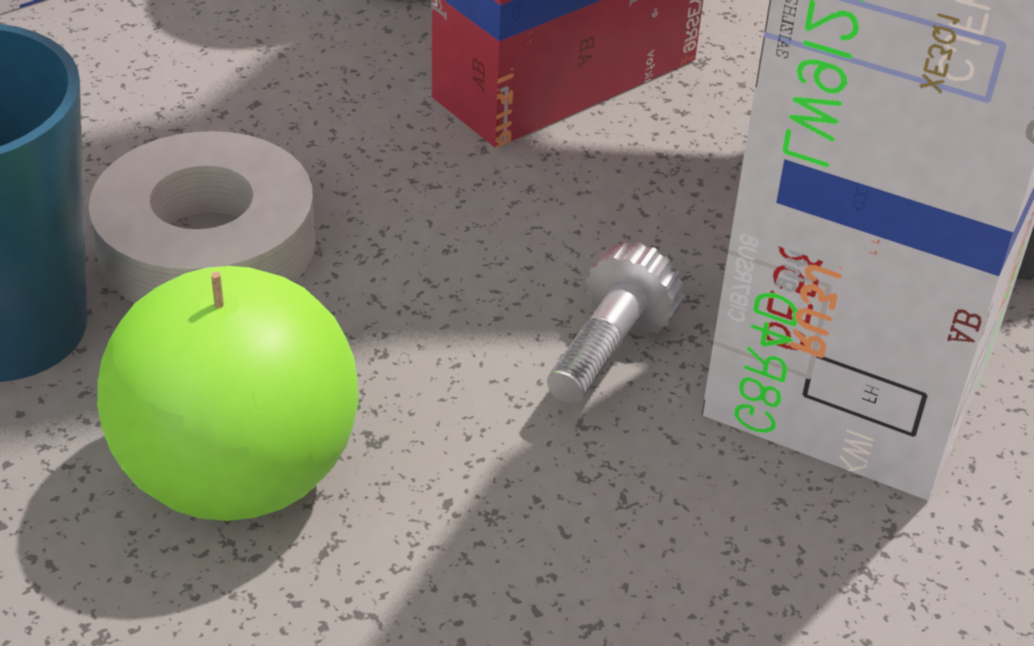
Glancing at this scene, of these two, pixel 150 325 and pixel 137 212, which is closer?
pixel 150 325

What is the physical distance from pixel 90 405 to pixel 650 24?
0.242m

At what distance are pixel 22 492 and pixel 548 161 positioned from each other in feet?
0.698

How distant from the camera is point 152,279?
49.1cm

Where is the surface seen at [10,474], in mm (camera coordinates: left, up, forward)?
(139, -42, 449)

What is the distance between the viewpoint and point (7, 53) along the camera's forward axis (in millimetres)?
459

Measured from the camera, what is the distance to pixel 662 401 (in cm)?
47.9

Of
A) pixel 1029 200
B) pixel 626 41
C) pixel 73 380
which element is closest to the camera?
pixel 1029 200

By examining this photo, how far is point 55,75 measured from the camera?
45.3cm

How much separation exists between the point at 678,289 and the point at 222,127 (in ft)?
0.595

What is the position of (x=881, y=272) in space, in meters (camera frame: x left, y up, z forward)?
(-0.092, 0.013, 0.413)

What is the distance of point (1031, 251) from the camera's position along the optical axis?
0.513 metres

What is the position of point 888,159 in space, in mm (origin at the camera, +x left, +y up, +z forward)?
(-89, 39, 392)

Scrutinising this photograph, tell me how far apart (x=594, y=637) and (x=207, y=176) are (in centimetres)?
20.6

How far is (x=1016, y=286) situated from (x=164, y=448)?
0.278 m

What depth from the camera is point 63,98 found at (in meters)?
0.453

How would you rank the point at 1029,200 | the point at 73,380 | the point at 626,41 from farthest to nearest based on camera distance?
1. the point at 626,41
2. the point at 73,380
3. the point at 1029,200

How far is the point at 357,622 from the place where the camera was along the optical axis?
1.368 feet

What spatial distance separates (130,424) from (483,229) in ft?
0.538

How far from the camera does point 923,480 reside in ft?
1.476

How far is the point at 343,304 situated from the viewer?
1.657 feet

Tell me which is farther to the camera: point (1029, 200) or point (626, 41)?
point (626, 41)

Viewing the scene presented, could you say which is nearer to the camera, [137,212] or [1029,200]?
[1029,200]
